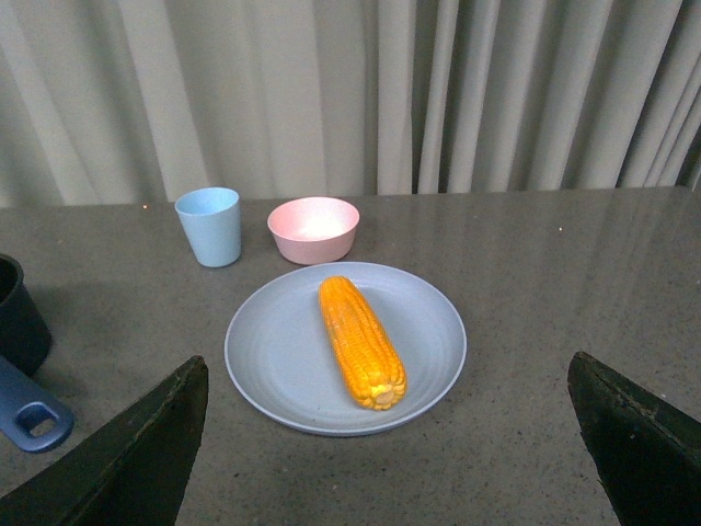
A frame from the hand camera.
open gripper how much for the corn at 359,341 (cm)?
4.9
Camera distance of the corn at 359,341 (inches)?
14.5
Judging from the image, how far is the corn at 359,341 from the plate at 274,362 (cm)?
9.3
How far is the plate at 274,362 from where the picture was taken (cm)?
40.9
